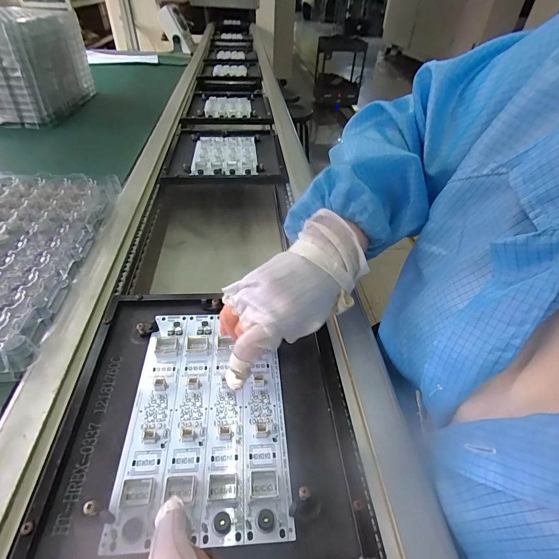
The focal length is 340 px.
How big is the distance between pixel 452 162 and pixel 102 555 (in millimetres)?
403

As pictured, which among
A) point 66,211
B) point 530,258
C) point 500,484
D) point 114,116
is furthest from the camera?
point 114,116

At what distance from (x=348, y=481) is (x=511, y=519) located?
105 mm

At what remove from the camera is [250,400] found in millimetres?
296

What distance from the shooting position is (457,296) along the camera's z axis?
248mm

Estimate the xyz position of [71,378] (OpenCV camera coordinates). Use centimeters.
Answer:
(-18.9, 9.0, 29.7)

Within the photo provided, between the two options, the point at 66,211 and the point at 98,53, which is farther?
the point at 98,53

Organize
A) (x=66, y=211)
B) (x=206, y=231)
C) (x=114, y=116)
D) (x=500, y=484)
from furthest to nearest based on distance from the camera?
(x=114, y=116) > (x=206, y=231) > (x=66, y=211) > (x=500, y=484)

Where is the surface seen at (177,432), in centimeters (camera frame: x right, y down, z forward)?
(-8.4, 12.7, 27.1)

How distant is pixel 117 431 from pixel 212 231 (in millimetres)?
482

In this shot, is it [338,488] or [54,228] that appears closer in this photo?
[338,488]

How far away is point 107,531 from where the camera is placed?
218 millimetres

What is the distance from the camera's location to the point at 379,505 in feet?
0.78

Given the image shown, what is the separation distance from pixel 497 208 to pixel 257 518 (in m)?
0.27

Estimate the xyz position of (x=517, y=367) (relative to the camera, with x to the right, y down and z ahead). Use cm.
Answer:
(14.2, 5.3, 20.2)

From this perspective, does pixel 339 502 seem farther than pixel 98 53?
No

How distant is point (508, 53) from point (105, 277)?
447 mm

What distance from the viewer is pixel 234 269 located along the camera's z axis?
0.64 metres

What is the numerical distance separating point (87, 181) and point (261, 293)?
1.235ft

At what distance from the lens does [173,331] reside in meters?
0.35

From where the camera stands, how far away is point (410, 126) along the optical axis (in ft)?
1.10

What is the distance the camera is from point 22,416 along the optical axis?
26.6cm

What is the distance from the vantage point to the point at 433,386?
242mm
